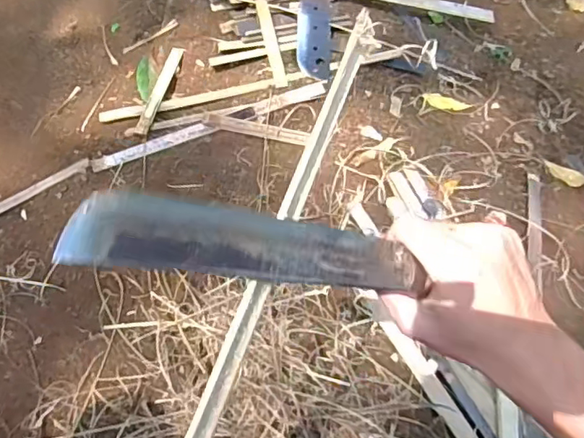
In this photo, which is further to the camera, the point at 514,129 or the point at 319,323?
the point at 514,129

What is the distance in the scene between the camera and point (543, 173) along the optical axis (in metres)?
1.145

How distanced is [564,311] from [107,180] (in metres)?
0.827

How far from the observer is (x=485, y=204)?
1.084 metres

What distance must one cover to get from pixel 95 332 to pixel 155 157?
0.345 metres

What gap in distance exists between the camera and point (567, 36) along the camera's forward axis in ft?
4.729

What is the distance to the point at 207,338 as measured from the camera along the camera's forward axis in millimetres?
877

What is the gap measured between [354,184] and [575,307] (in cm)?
40.6

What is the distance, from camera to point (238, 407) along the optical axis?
2.738 ft

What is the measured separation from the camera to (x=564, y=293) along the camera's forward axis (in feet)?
3.315

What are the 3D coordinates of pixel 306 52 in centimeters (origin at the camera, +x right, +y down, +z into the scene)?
(2.9, -36.3, 115.4)

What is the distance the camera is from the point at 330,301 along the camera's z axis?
0.944 meters

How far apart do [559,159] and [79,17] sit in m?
1.134

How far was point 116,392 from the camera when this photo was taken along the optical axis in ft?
2.748

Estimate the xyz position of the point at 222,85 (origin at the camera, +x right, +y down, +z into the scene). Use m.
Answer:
(-0.153, -0.289, 1.139)

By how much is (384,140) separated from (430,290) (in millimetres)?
769

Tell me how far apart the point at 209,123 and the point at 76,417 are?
555 mm

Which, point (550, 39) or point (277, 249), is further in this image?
point (550, 39)

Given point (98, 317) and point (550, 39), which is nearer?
point (98, 317)

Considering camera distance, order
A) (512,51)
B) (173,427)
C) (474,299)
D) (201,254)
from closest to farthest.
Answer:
(201,254) < (474,299) < (173,427) < (512,51)

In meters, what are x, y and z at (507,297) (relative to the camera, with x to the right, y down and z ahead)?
(0.127, 0.044, 0.361)

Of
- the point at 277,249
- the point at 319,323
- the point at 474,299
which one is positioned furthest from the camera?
the point at 319,323

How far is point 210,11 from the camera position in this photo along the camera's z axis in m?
1.194
